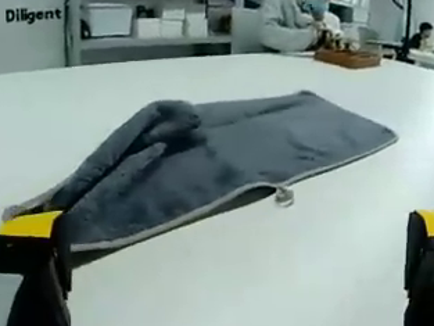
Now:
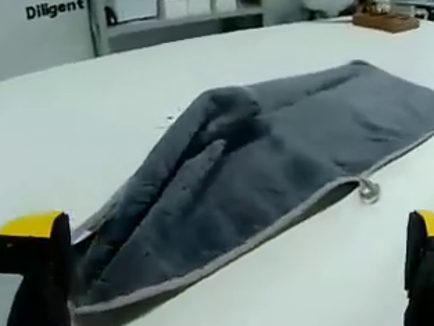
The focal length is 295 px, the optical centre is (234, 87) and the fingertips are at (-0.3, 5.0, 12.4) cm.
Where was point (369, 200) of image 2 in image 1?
[283, 203]
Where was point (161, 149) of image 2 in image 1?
[110, 143]
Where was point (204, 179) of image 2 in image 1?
[142, 171]
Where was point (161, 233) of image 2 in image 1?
[99, 206]
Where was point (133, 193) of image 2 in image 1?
[82, 173]
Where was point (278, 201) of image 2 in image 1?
[201, 196]
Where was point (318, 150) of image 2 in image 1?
[245, 161]
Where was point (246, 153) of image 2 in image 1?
[181, 157]
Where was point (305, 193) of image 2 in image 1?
[224, 191]
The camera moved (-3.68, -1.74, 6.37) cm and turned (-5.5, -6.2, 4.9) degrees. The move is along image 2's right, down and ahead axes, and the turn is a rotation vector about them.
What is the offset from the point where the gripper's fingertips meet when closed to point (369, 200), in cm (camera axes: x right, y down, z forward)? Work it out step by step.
In image 1: (283, 203)
Lens distortion: too large to triangulate
Estimated depth ≈ 26.8 cm
Right of the camera ≈ 14.1 cm
Down from the camera ≈ 11.8 cm
Offset = (right, down, depth) − fingertips = (14.1, 11.8, 26.8) − (-0.3, 5.0, 12.4) = (14.4, 6.8, 14.4) cm
If I closed now, would that point be between the fingertips? no
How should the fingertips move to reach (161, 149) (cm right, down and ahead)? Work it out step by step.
In image 1: (110, 143)
Lens distortion: too large to triangulate
Estimated depth ≈ 29.4 cm
Right of the camera ≈ -7.5 cm
Down from the camera ≈ 6.5 cm
Offset = (right, down, depth) − fingertips = (-7.5, 6.5, 29.4) − (-0.3, 5.0, 12.4) = (-7.2, 1.5, 17.0) cm
If I closed now, would that point be between the fingertips? no
